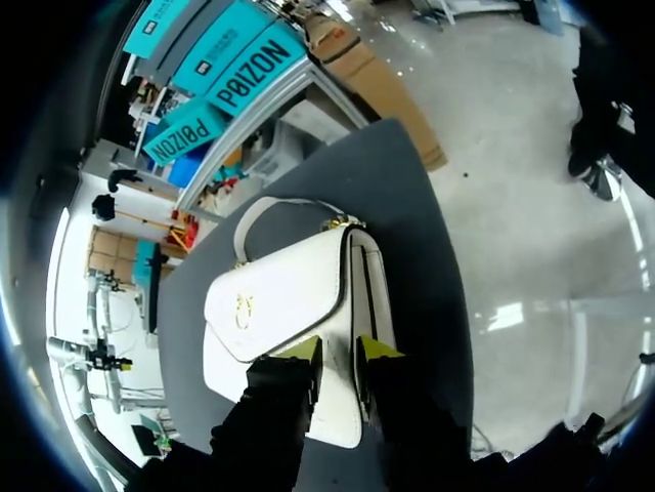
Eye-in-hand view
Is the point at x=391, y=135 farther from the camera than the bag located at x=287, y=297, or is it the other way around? point at x=391, y=135
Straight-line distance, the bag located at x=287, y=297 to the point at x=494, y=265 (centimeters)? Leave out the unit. 83
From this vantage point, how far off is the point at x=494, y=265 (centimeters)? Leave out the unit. 68
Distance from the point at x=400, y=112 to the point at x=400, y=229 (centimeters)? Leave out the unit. 66
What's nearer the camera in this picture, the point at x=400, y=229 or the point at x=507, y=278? point at x=400, y=229
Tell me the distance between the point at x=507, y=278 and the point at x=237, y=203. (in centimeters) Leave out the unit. 216
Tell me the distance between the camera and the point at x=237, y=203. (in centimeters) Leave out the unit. 193
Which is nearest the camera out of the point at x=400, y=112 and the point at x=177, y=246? point at x=400, y=112
